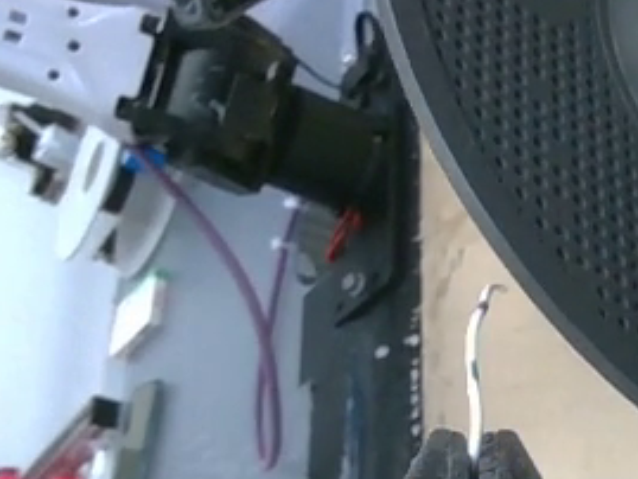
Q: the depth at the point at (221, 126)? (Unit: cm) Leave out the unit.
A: 57.0
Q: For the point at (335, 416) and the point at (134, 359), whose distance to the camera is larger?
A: point at (134, 359)
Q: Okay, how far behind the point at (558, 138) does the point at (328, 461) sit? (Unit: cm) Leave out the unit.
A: 40.7
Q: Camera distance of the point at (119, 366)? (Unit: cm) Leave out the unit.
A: 105.8
